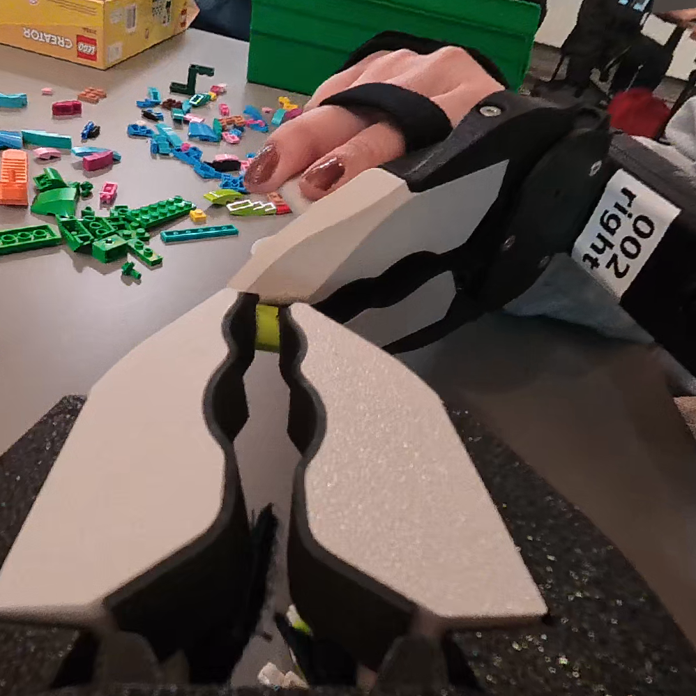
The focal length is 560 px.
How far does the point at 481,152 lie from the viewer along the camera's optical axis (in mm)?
163

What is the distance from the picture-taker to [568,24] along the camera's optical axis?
5.284 metres

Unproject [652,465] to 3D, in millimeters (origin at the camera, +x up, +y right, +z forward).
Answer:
(-53, 132, 279)

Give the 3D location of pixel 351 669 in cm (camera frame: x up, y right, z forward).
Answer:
(-8.9, -0.1, 15.9)

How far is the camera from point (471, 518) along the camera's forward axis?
7.8cm

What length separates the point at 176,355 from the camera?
0.328ft

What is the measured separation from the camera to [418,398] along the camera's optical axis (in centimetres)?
9.8

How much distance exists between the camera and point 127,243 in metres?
0.293

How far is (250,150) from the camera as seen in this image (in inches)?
17.80

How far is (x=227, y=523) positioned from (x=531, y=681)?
0.122ft

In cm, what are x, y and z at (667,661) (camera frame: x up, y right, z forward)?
(-3.3, 3.2, 6.5)

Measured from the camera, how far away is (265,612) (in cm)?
16.7

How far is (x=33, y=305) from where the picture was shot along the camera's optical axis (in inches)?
9.40
